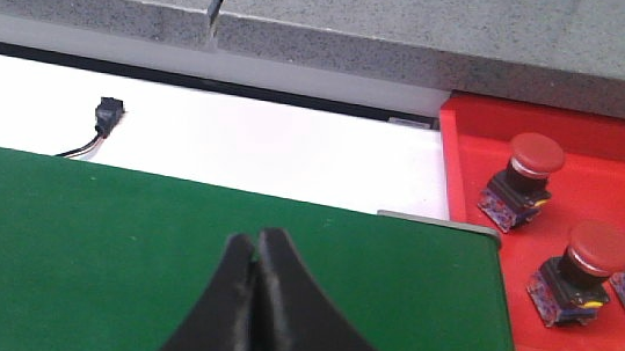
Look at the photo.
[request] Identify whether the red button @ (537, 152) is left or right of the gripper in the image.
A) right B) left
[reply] A
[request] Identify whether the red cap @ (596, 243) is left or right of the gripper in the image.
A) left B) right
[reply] B
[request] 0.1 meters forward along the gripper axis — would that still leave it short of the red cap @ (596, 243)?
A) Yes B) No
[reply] A
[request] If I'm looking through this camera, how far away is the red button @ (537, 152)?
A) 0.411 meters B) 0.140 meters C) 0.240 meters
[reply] A
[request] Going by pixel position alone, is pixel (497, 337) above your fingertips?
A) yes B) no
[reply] B
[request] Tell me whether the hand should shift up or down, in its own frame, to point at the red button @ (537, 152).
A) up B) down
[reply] B
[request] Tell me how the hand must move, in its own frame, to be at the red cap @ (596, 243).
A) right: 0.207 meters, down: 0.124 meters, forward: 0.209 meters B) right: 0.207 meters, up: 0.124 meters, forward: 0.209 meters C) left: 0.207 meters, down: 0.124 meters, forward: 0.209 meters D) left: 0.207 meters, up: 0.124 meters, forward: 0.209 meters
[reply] A
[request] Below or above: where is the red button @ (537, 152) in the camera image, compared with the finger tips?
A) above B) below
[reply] A
